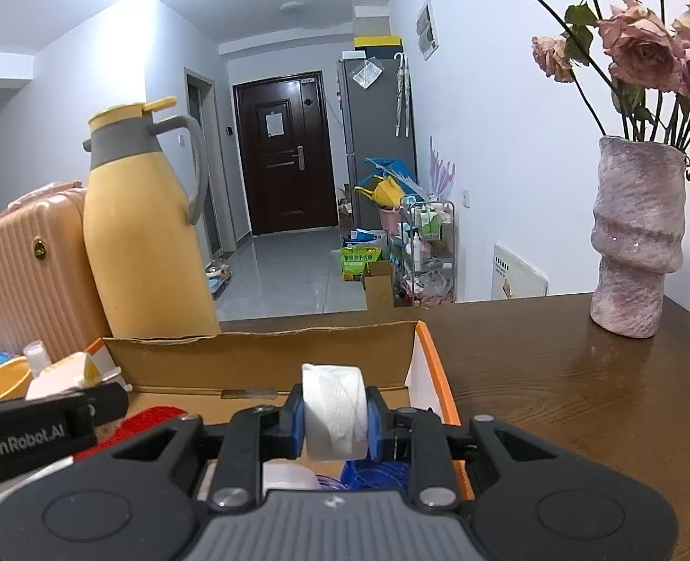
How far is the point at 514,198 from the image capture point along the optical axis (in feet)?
3.681

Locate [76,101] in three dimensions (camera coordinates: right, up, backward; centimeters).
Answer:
(-218.3, 155.2, -199.0)

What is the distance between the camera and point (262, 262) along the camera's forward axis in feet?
11.413

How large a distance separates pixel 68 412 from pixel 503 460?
126 mm

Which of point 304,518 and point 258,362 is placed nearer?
point 304,518

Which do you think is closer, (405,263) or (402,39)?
(405,263)

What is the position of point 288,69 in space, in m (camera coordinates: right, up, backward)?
(-0.678, 2.660, -3.812)

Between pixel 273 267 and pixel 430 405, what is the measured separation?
10.448 feet

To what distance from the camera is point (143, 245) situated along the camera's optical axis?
1.069 ft

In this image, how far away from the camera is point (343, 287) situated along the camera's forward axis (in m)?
2.653

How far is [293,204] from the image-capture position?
4.386 meters

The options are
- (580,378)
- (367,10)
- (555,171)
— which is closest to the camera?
(580,378)

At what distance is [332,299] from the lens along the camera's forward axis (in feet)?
8.105

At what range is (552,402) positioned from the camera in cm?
26.3

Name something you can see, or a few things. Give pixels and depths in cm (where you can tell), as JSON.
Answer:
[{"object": "white tape roll", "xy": [334, 411], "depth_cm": 12.7}, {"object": "pink vase", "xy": [635, 240]}, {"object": "cardboard box", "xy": [259, 357], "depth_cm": 30.3}, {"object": "cream charger", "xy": [68, 373], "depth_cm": 12.9}]

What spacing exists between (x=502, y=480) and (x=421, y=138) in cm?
263.1

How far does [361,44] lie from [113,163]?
2.941 meters

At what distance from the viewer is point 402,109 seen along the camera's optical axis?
2576mm
